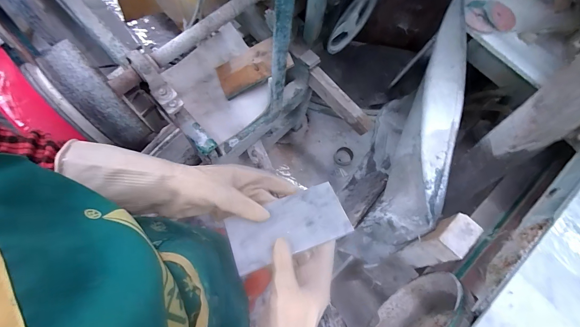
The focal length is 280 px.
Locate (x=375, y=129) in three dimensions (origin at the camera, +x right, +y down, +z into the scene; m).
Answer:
(0.405, -0.162, 1.348)

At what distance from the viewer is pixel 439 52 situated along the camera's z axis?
2.431 ft

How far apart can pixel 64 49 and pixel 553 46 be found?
1.107 metres

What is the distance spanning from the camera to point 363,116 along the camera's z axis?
94.2 centimetres

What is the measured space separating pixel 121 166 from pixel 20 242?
13.6 centimetres

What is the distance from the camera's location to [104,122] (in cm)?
58.9

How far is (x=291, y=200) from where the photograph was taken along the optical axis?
14.86 inches

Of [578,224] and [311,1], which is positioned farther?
[311,1]

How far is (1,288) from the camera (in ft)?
0.517

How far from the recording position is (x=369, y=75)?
4.853 feet

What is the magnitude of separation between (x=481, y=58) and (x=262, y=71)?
25.63 inches

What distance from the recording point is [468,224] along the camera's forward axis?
534 mm

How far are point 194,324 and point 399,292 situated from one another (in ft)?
1.876

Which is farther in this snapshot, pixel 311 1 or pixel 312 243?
pixel 311 1

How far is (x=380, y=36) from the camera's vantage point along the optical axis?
4.739ft

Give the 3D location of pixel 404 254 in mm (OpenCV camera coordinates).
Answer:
(262, 209, 649)

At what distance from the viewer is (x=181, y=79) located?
35.99 inches

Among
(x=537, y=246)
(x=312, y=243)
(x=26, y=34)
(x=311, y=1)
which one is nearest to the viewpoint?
(x=312, y=243)

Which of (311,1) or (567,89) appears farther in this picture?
(311,1)

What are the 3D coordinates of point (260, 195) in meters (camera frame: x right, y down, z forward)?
(-0.041, 0.044, 0.384)

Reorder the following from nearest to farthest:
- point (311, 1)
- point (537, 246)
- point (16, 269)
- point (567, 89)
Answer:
point (16, 269) → point (537, 246) → point (567, 89) → point (311, 1)

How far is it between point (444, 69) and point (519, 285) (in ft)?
1.677

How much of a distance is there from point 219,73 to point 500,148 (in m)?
0.841
